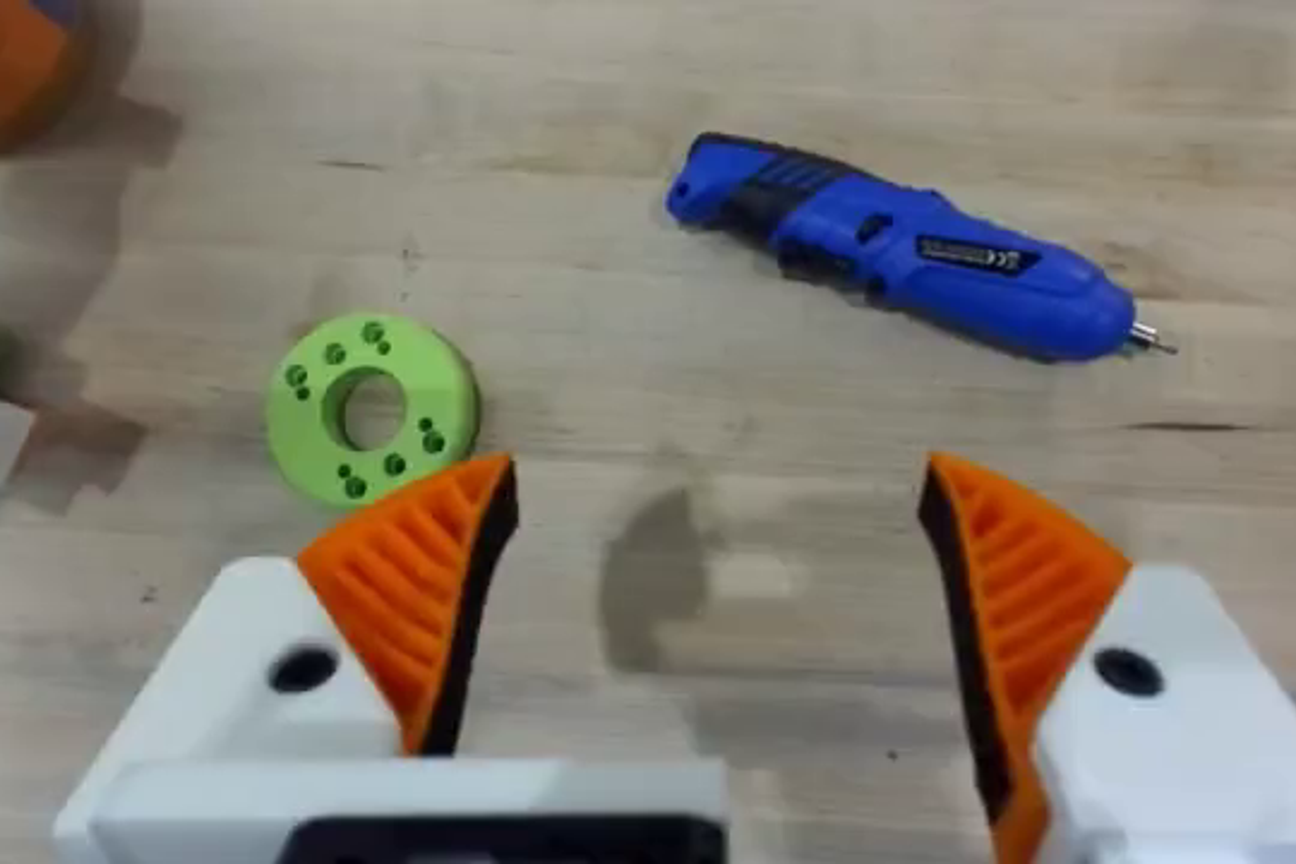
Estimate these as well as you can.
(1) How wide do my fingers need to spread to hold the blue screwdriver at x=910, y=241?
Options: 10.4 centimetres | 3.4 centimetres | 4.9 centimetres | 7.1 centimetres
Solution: 4.9 centimetres
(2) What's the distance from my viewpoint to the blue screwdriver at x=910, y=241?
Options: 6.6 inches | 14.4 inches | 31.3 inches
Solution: 14.4 inches
